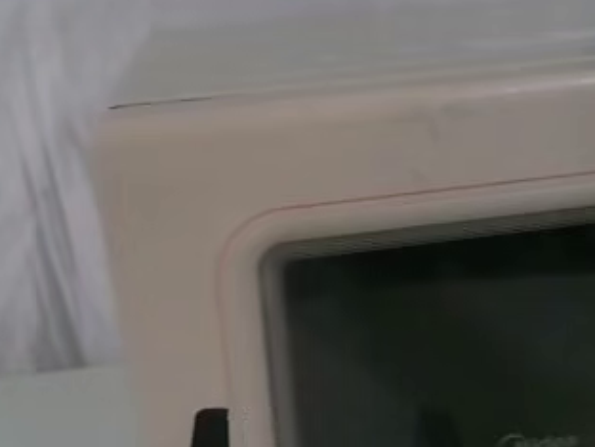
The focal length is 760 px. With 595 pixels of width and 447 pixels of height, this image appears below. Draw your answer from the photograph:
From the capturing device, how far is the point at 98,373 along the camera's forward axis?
60.0 cm

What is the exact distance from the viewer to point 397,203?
283mm

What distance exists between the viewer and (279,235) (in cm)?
28.0

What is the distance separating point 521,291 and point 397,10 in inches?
13.87

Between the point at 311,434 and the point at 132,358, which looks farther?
the point at 311,434

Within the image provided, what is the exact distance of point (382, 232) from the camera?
0.945ft

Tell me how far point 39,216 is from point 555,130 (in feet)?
1.546

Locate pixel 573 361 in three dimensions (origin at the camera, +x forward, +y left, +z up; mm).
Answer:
(329, -118, -59)

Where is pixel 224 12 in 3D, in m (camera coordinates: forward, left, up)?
(0.595, 0.059, 0.169)

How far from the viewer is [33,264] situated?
646 millimetres

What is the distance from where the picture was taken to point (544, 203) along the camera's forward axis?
0.293 m

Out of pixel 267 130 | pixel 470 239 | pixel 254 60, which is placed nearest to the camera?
pixel 267 130

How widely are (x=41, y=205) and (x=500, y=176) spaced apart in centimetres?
45.1

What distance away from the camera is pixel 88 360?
2.244ft

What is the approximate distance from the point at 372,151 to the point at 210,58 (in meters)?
0.146

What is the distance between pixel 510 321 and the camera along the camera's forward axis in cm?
31.6

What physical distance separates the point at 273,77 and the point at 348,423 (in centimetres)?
14.7

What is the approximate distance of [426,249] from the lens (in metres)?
0.295

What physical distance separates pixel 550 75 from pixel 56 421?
0.422 m

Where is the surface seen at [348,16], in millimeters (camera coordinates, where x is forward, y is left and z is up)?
(575, -39, 159)

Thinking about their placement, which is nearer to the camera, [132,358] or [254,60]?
[132,358]

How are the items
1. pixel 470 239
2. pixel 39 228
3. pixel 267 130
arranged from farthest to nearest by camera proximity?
pixel 39 228
pixel 470 239
pixel 267 130

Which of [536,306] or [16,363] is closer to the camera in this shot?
[536,306]
